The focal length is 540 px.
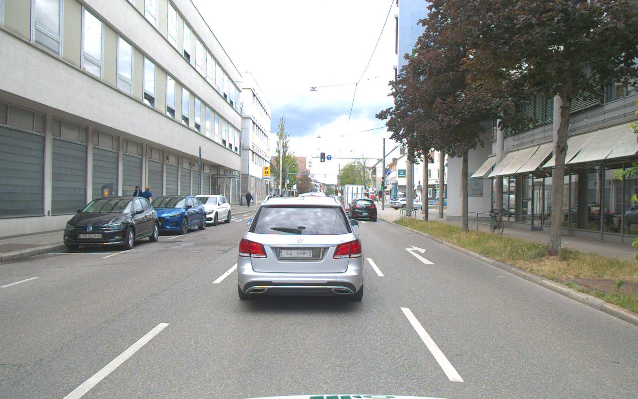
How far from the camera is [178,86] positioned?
3283 cm

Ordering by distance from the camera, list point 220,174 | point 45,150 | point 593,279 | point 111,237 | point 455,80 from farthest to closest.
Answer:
point 220,174, point 455,80, point 45,150, point 111,237, point 593,279

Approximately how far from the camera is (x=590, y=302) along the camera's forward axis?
847 cm

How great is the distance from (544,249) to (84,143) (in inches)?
694

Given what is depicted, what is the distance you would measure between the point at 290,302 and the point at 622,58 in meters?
9.74

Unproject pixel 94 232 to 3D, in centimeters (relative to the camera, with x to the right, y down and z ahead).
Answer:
(-613, 92, 1432)

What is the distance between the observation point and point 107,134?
24.0 metres

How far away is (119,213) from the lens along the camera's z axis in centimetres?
1514

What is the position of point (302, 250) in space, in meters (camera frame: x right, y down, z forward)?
(-0.29, 0.68, 6.97)

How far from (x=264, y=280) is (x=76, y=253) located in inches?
374

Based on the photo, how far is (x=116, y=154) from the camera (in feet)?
82.1

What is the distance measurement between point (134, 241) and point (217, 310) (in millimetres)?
9202

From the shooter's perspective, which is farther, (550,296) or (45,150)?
(45,150)

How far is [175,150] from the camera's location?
31.9m

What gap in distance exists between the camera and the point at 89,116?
2002cm

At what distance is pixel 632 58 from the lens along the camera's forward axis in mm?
11782

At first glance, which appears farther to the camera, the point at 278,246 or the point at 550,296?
the point at 550,296

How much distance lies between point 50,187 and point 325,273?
51.0 feet

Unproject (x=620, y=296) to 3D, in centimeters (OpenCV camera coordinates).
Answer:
(445, 143, 807)

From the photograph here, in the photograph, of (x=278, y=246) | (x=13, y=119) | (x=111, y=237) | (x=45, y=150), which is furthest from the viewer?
(x=45, y=150)

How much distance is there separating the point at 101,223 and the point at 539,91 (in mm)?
13360

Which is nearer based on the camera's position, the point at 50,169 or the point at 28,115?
the point at 28,115

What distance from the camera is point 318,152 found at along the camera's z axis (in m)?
60.6
